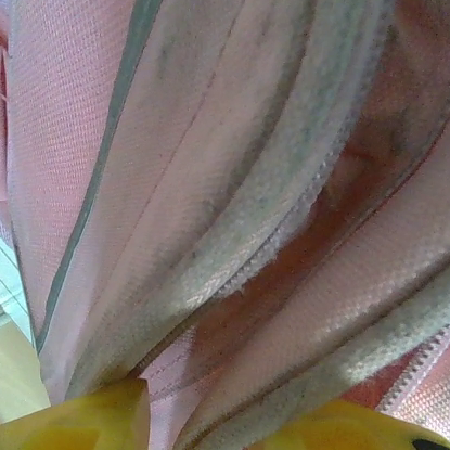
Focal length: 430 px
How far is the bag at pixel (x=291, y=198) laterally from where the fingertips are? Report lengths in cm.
1.6 to the right

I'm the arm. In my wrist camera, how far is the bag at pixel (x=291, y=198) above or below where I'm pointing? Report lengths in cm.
4.7 up

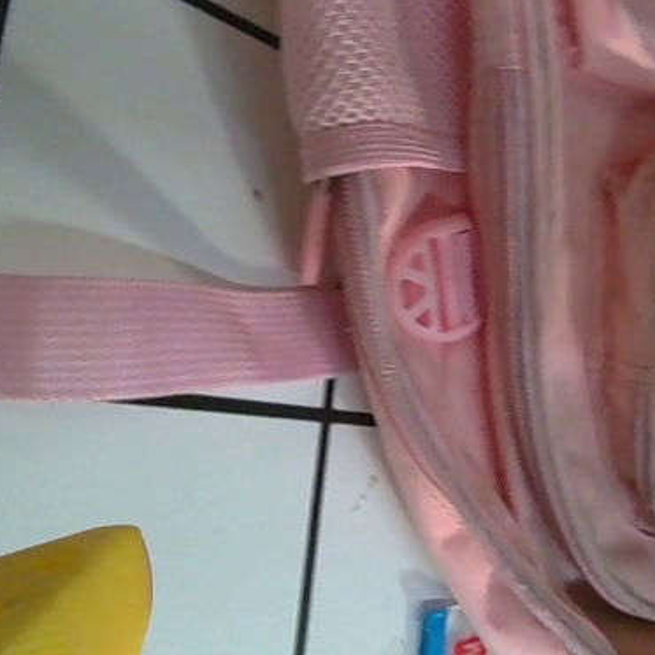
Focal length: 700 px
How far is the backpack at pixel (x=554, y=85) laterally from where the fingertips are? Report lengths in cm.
4.1 to the right

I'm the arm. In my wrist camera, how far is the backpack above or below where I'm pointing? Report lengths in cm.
4.4 up

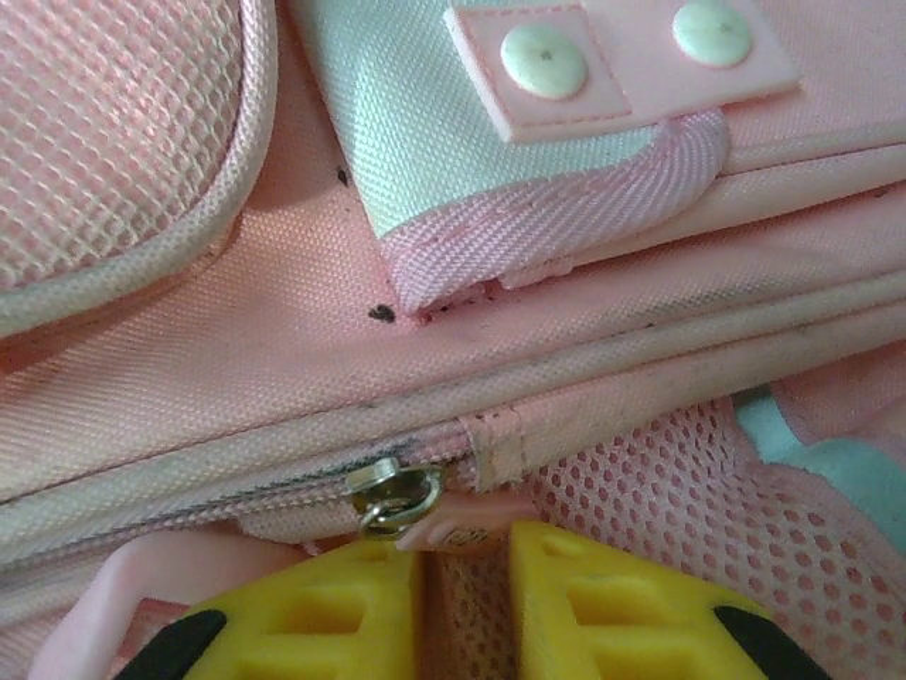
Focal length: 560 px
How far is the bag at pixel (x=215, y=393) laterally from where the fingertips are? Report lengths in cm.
3.7 to the left

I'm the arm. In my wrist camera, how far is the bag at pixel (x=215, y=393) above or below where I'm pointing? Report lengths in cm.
2.9 up

